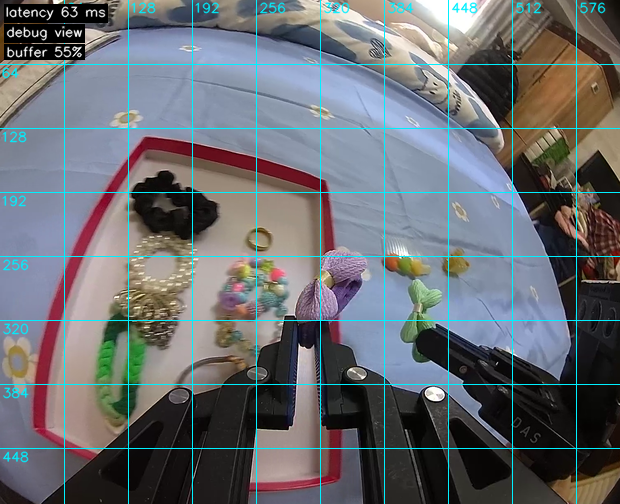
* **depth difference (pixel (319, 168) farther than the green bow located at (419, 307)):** 16.4 centimetres
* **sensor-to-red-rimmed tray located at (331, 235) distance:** 23.6 centimetres
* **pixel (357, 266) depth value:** 13.3 centimetres
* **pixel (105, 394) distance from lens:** 10.1 centimetres
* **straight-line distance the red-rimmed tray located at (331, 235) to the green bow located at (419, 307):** 10.8 centimetres
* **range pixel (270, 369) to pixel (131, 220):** 19.2 centimetres
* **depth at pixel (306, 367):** 18.5 centimetres
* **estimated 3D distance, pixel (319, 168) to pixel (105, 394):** 32.9 centimetres
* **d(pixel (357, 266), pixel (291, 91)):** 41.5 centimetres
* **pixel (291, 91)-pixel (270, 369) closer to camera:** pixel (270, 369)
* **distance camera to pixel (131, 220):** 18.7 centimetres
